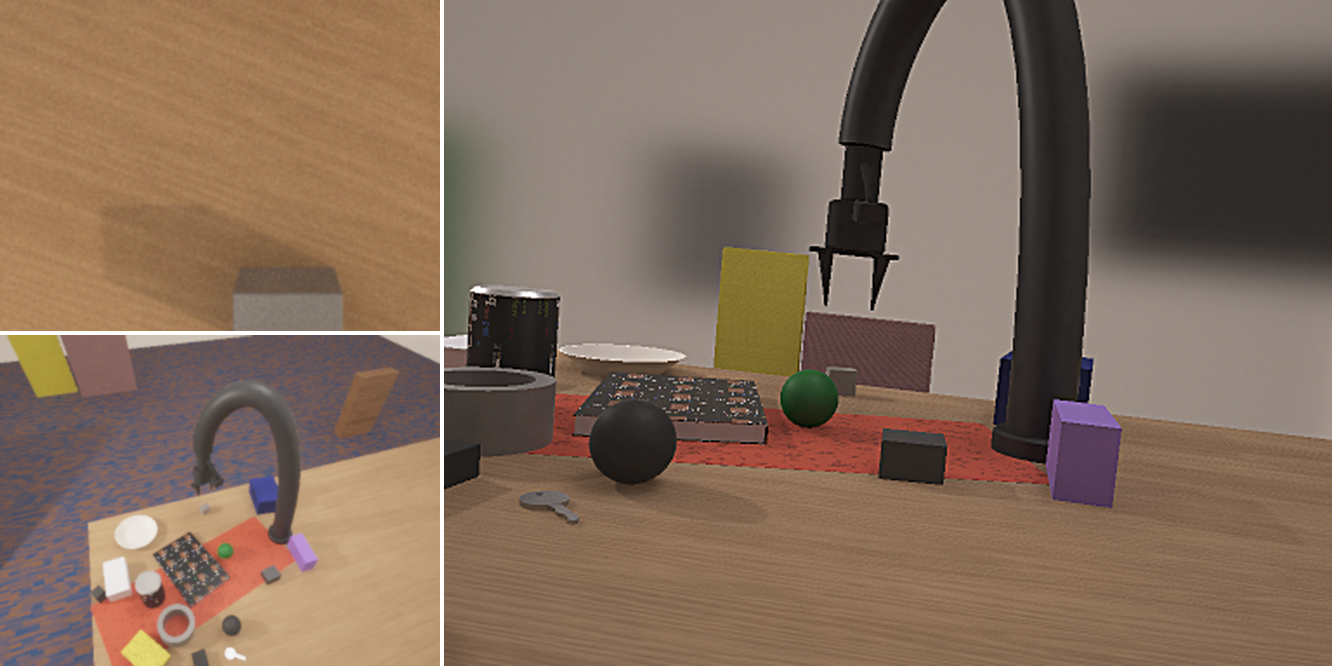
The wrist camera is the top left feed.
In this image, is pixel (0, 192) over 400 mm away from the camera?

nope

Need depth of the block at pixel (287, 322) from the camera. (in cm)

Maybe 18.2 cm.

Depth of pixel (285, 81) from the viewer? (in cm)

20.6 cm from the camera.

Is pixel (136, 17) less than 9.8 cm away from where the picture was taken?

nope

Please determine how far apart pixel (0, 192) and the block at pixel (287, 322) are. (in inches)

That's roughly 4.6 in.

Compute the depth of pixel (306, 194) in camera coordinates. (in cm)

20.9 cm.

